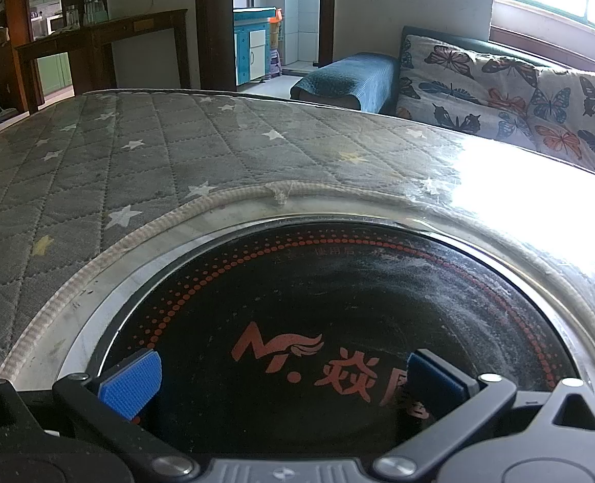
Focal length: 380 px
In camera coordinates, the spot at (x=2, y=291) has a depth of 7.0 in.
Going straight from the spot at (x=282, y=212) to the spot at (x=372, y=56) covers 60.9 in.
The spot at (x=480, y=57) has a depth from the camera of 52.2 in.
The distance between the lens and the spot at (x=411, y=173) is 12.1 in.
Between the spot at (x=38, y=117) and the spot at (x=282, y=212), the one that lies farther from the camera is the spot at (x=38, y=117).
